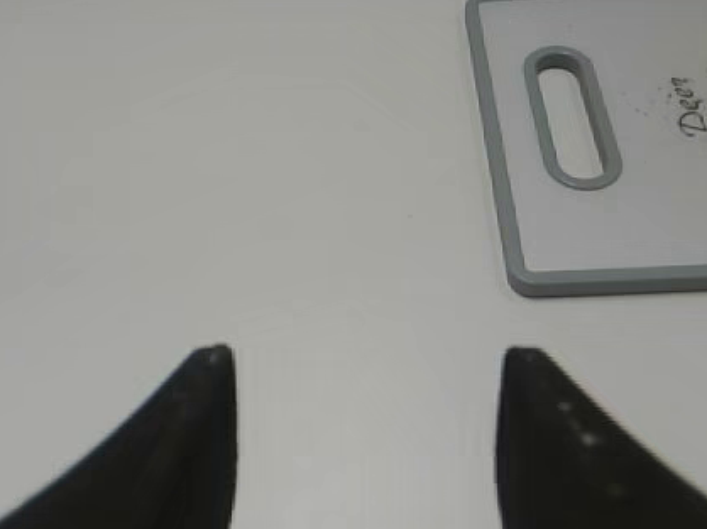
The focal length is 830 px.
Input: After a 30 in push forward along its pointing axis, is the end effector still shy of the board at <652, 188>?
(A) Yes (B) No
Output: B
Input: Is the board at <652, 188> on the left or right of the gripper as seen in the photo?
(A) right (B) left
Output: A
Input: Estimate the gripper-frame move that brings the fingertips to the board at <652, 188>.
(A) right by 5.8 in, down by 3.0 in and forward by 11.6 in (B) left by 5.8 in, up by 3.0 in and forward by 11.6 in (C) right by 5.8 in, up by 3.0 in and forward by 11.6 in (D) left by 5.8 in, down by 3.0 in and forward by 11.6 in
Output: A
